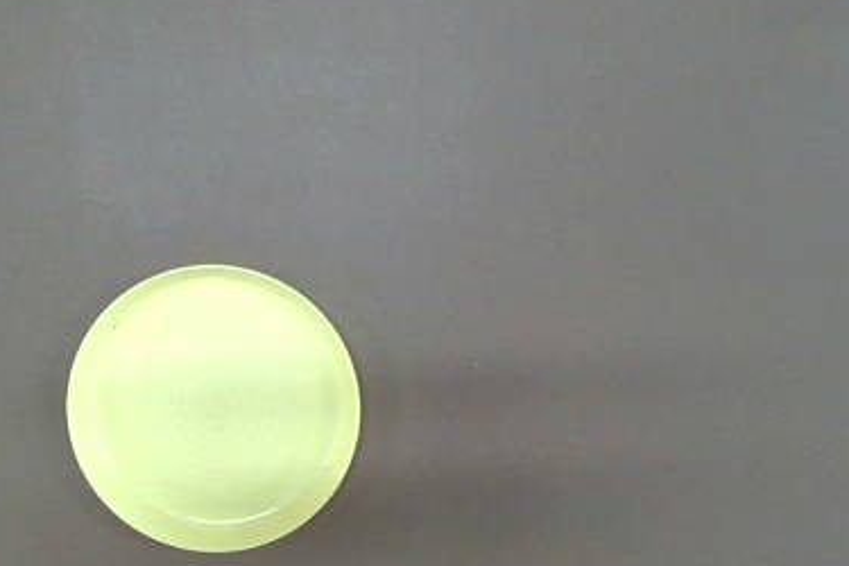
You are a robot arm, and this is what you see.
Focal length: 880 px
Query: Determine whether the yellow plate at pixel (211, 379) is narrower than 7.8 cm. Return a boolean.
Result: false
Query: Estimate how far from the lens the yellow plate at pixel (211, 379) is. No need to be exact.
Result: 57 cm
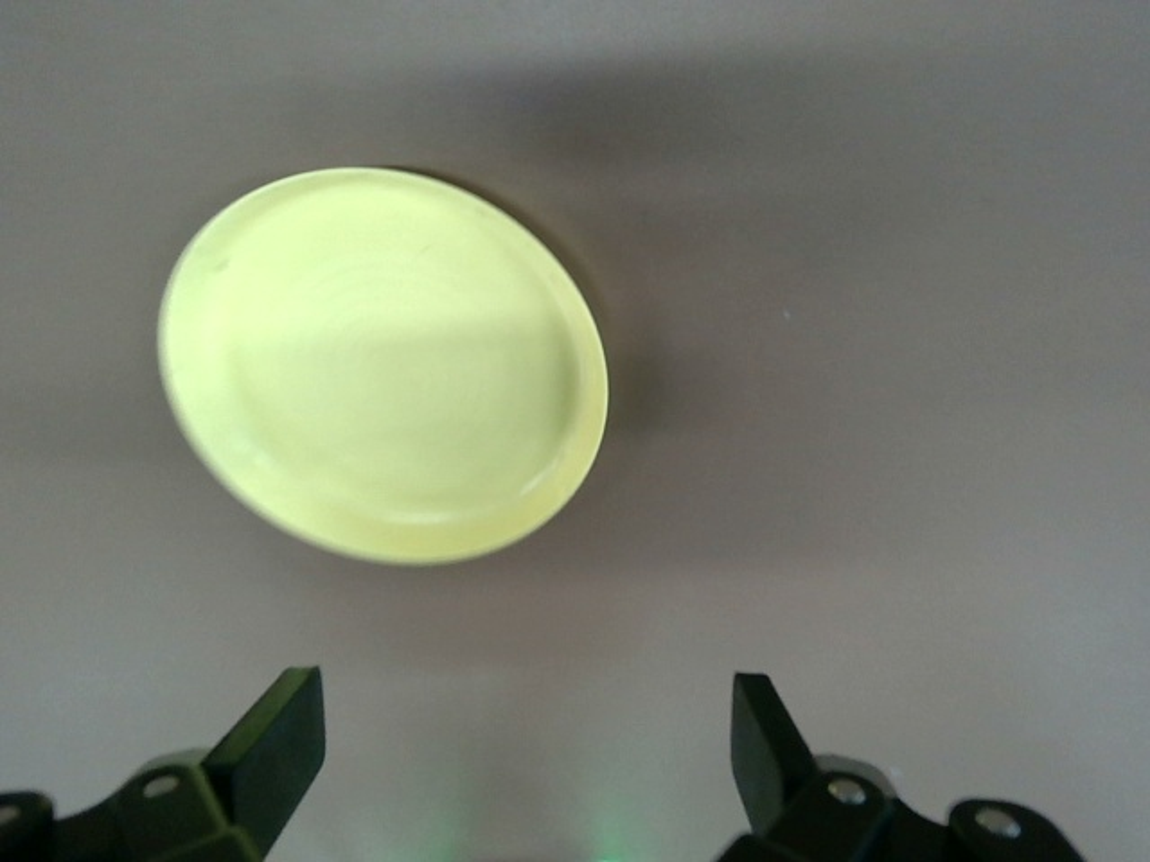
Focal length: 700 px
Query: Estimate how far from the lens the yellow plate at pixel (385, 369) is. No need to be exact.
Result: 31 cm
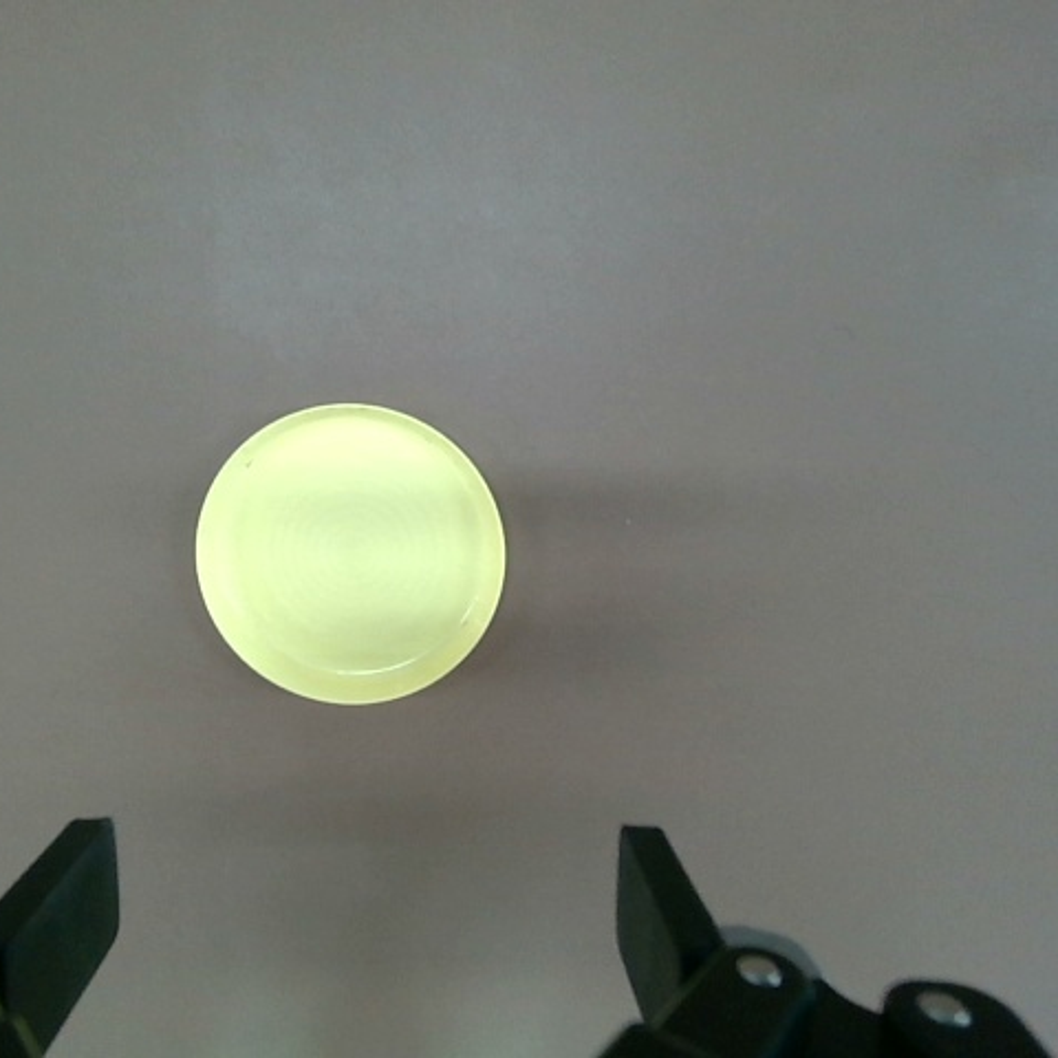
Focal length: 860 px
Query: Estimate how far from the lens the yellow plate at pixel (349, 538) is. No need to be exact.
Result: 52 cm
